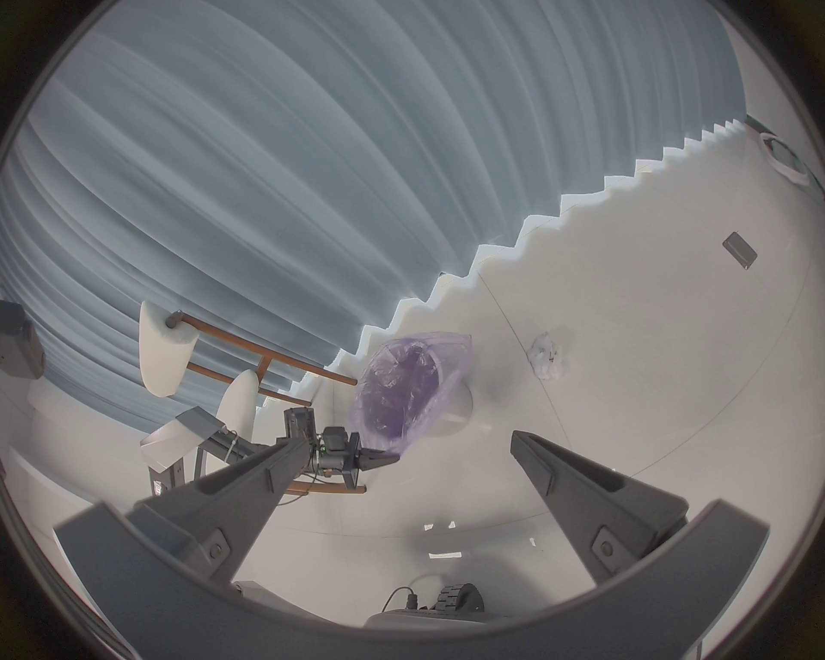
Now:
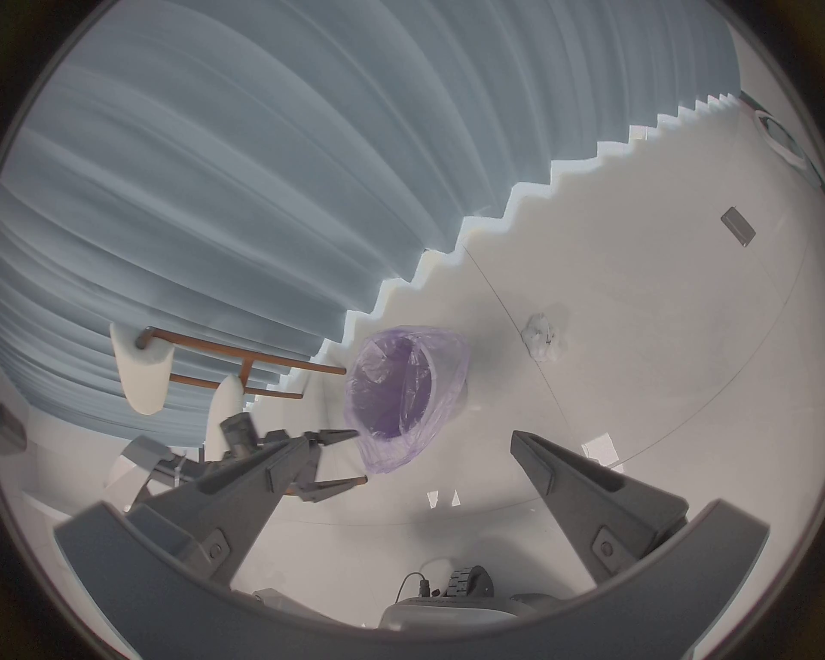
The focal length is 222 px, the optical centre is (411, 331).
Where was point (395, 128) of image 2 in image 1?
[421, 161]
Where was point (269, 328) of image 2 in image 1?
[289, 333]
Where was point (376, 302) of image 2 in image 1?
[392, 319]
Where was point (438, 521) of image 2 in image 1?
[433, 536]
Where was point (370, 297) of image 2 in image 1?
[387, 314]
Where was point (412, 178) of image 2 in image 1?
[434, 206]
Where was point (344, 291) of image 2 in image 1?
[364, 305]
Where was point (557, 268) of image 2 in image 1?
[563, 293]
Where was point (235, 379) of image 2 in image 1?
[252, 373]
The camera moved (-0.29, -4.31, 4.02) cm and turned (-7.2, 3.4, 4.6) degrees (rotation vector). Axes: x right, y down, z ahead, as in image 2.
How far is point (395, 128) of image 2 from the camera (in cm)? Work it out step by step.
In image 1: (421, 161)
Lens distortion: too large to triangulate
Depth: about 39.5 cm
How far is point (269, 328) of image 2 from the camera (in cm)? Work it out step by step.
In image 1: (289, 333)
Lens distortion: too large to triangulate
Depth: about 75.8 cm
